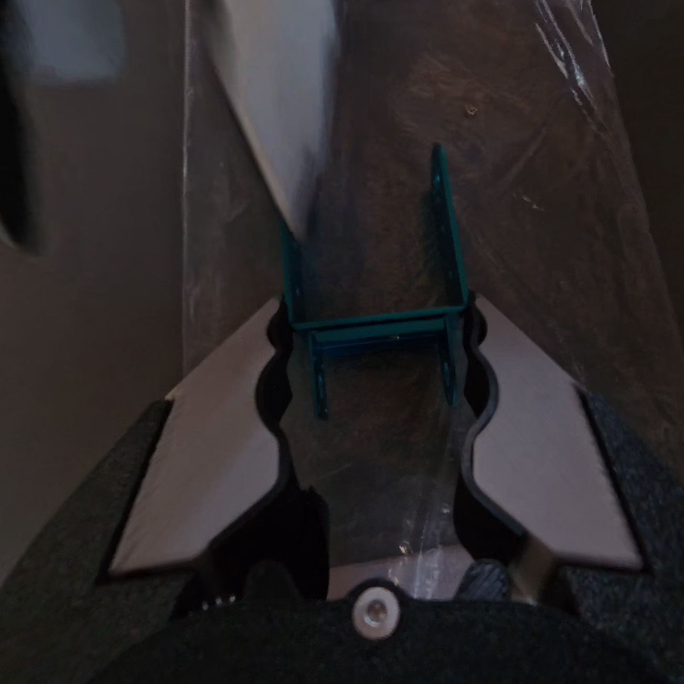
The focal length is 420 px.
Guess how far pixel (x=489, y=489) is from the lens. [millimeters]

Estimated at 69 millimeters.

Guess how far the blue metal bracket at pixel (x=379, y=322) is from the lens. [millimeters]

Estimated at 130 millimeters.

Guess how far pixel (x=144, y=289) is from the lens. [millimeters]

Estimated at 166 millimeters.

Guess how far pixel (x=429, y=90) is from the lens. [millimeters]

Estimated at 173 millimeters.

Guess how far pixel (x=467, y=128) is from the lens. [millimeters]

Estimated at 167 millimeters.

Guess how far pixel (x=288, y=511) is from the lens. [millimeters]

Estimated at 74 millimeters.

